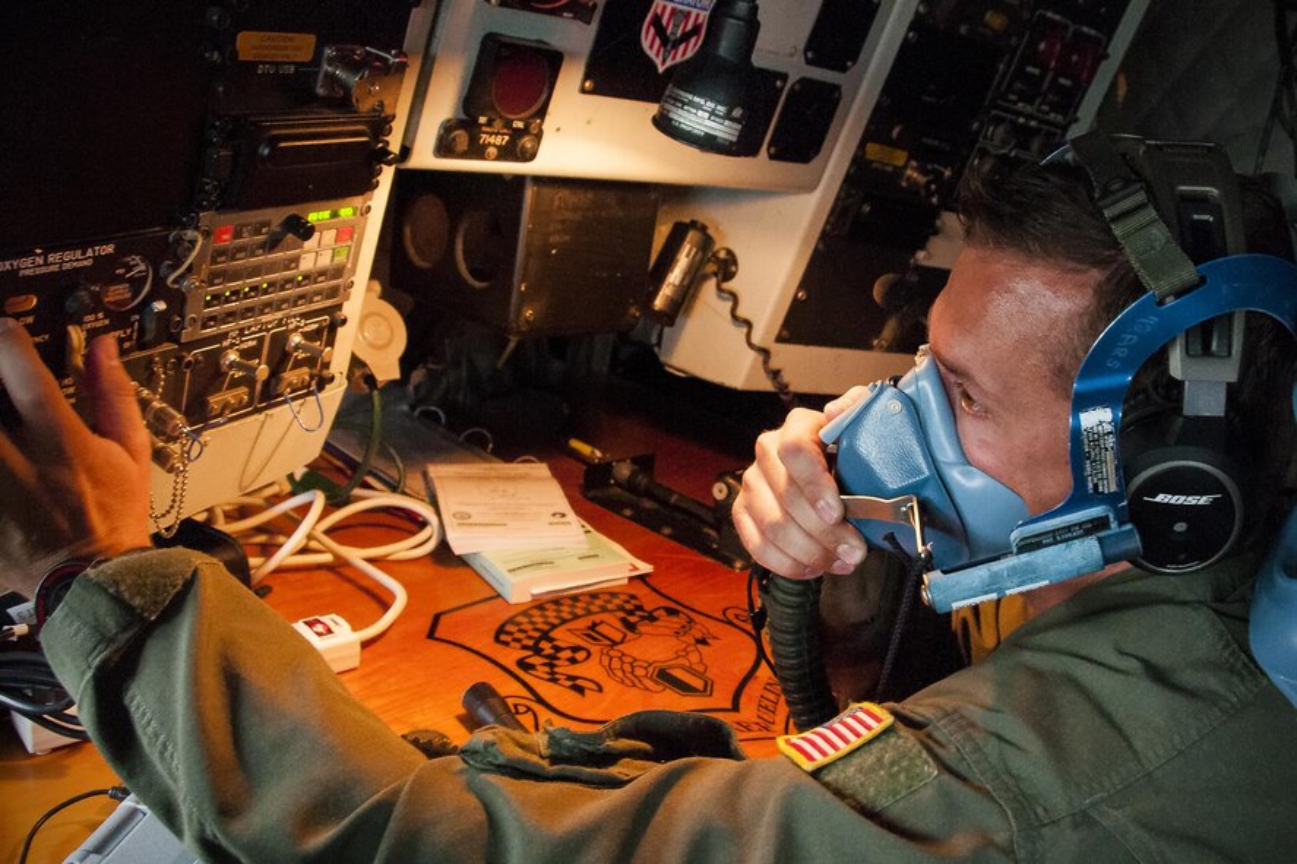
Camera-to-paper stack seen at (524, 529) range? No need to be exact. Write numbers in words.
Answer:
One thousand four hundred twenty-eight millimetres
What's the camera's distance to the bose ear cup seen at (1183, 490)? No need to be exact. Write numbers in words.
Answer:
Nine hundred eighty-three millimetres
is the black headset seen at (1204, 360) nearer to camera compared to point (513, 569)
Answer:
Yes
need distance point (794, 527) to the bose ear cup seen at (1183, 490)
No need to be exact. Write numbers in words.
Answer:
Two hundred eighty-two millimetres
